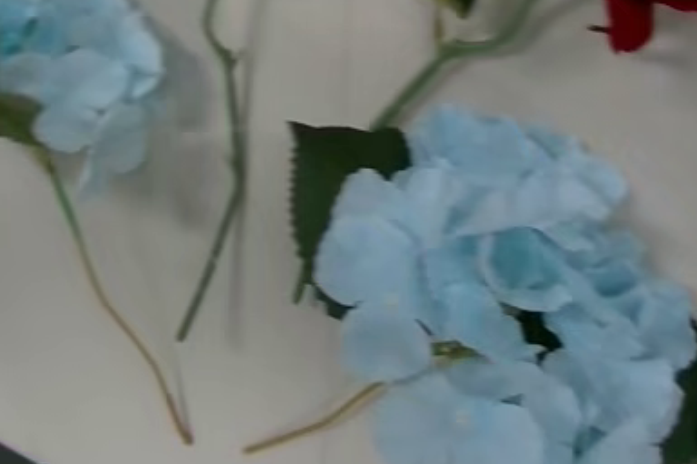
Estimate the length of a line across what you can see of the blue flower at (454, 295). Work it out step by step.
Physical size ~ 15.4 cm
Endpoints: (321, 246), (676, 379)
Apparent size = sqrt((676 - 321)**2 + (379 - 246)**2) = 379 px
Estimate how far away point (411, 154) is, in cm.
30.0
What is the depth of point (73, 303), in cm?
50.1
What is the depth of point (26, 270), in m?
0.522
